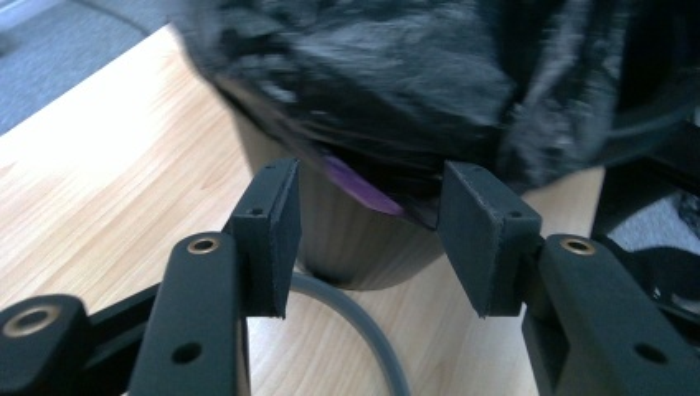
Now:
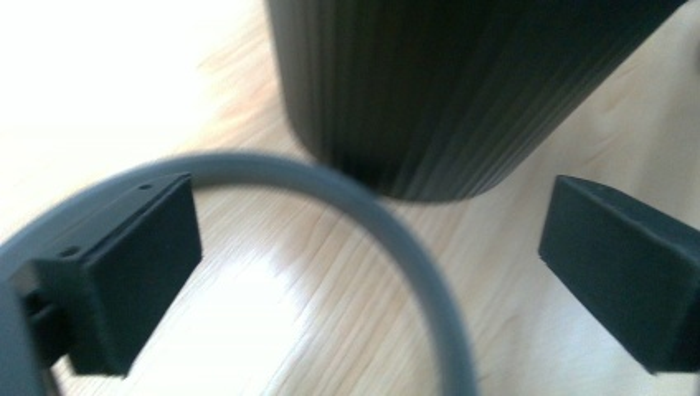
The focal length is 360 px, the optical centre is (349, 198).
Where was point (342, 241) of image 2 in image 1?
[325, 323]
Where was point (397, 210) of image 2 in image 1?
[360, 294]
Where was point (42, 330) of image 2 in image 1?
on the gripper
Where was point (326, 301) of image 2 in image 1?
[318, 368]
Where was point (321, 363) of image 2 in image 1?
out of view
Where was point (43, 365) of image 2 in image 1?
on the gripper
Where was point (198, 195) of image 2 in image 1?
hidden
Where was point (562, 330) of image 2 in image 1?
[470, 368]
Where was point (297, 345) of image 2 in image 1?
out of view
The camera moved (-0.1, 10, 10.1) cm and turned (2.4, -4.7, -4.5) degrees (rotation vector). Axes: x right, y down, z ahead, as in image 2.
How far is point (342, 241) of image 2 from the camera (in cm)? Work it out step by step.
Match in image 1: (325, 323)
Lens distortion: small
Without the rotation = (325, 323) rotated by (-2.4, 4.7, 4.5) degrees = (344, 339)
Disparity in y = 339 − 241 = 98 px
Pixels from centre = 339 − 198 = 141 px
Depth = (focal length × move down − pixels from centre × move ahead) ÷ disparity = (360 × 10 − 141 × 10.1) ÷ 98 = (3600 − 1424.1) ÷ 98 = 2175.9 ÷ 98 = 22.2 cm
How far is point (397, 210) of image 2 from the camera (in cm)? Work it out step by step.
Match in image 1: (360, 294)
Lens distortion: small
Without the rotation = (360, 294) rotated by (-2.4, 4.7, 4.5) degrees = (382, 313)
Disparity in y = 313 − 210 = 103 px
Pixels from centre = 313 − 198 = 115 px
Depth = (focal length × move down − pixels from centre × move ahead) ÷ disparity = (360 × 10 − 115 × 10.1) ÷ 103 = (3600 − 1161.5) ÷ 103 = 2438.5 ÷ 103 = 23.7 cm
